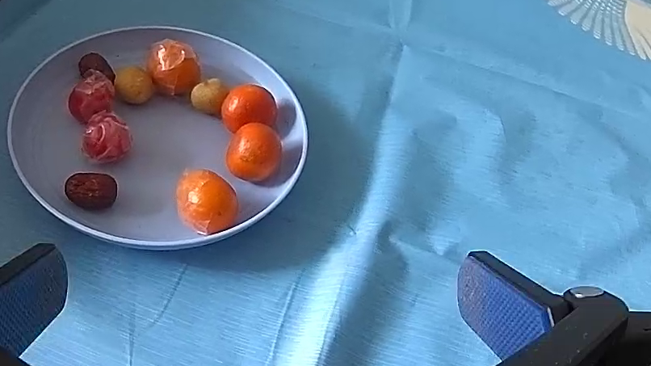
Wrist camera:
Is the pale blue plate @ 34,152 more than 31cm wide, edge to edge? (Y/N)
N
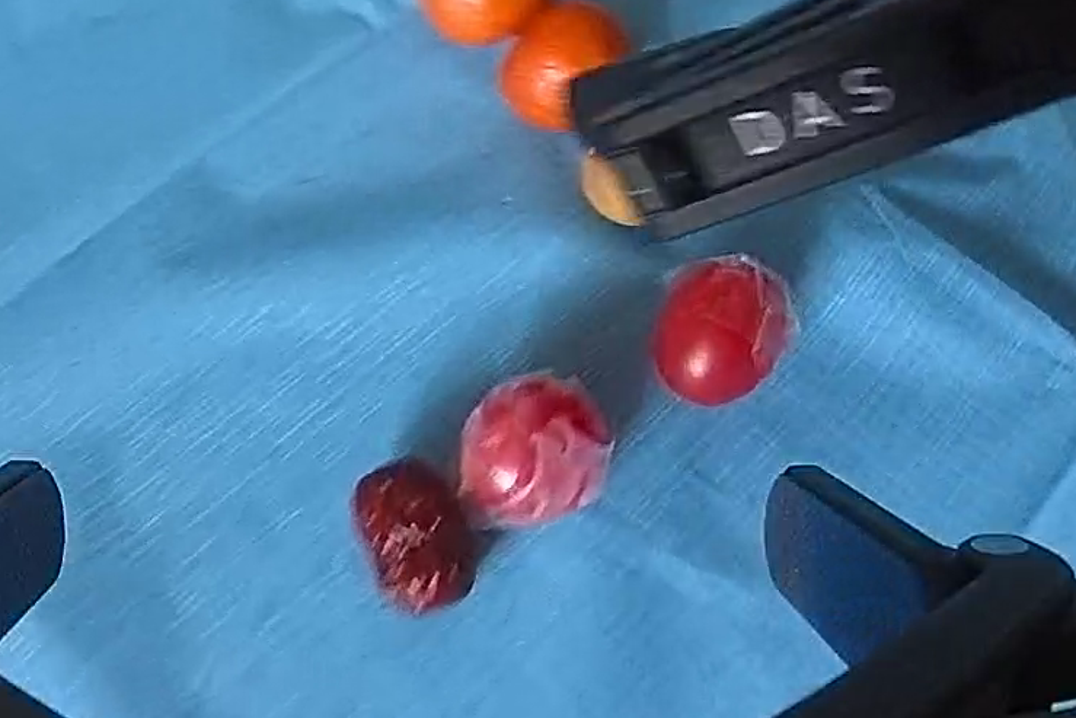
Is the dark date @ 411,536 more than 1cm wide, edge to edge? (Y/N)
Y
